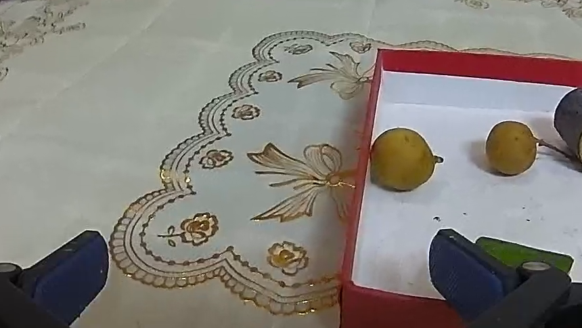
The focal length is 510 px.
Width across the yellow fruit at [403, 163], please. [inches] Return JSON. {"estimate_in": 1.2}
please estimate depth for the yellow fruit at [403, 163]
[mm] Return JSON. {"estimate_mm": 222}
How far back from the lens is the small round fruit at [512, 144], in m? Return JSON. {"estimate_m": 0.228}
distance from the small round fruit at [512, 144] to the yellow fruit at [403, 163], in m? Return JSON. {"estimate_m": 0.059}
